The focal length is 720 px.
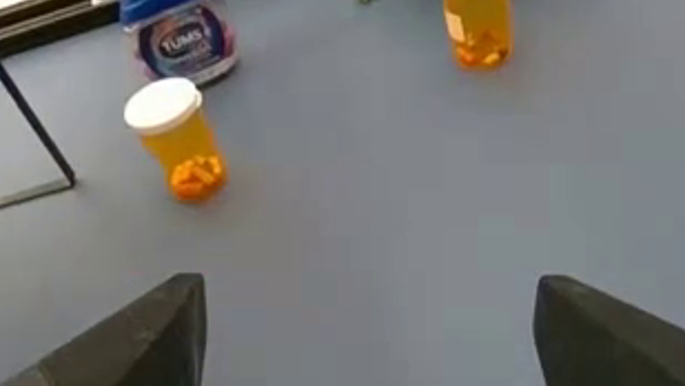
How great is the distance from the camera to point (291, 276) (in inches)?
14.96

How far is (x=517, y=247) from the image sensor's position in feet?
1.18

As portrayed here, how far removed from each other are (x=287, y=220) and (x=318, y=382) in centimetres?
10.9

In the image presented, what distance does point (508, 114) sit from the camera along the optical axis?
1.415ft

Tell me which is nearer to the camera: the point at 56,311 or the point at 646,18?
the point at 56,311

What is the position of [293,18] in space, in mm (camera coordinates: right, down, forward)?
(-40, -139, 572)

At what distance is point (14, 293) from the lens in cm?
42.1

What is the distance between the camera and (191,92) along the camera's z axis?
0.42 m

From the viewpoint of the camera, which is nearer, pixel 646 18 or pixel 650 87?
pixel 650 87

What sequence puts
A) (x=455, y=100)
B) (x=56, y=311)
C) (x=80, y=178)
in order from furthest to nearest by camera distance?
1. (x=80, y=178)
2. (x=455, y=100)
3. (x=56, y=311)

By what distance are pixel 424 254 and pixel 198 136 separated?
150 mm

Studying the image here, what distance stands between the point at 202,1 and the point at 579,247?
0.31 meters

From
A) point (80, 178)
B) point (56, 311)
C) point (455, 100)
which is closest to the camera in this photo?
point (56, 311)

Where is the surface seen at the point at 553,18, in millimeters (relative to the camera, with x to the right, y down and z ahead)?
(141, -118, 489)

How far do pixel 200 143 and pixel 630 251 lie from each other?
0.24m

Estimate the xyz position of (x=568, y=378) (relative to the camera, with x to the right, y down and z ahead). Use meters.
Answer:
(0.029, 0.024, 0.096)

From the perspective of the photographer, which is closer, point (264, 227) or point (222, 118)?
point (264, 227)

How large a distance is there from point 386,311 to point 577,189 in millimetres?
119

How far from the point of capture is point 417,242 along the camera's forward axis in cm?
37.6

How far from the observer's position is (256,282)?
1.258ft

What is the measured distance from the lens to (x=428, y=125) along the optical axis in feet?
1.45

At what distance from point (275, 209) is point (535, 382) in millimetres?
179

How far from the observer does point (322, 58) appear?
520 millimetres
